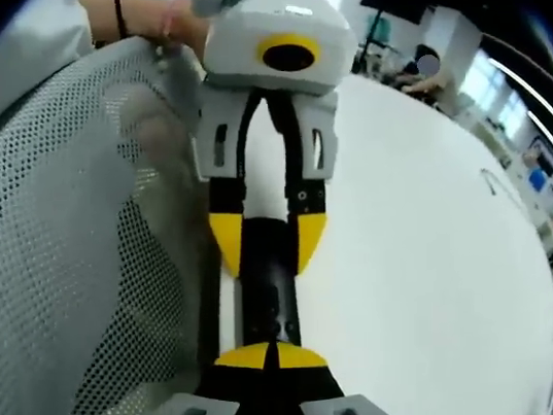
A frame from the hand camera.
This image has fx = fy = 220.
Operator: From the camera, how far is the remote at (269,302)? In mm, please. Reply in plain English.
Robot: It's roughly 126 mm from the lens.
Operator: I need to know if the spot at pixel (314,62) is closer than 40 mm to the camera. True or false?
Robot: False
Operator: Estimate the camera's range to the spot at pixel (320,344). In mm, please. Reply in plain English.
Robot: Estimated at 131 mm.
Operator: Does the spot at pixel (369,283) or the spot at pixel (279,316) sit farther from the camera? Reply in plain English.
Robot: The spot at pixel (369,283) is more distant.
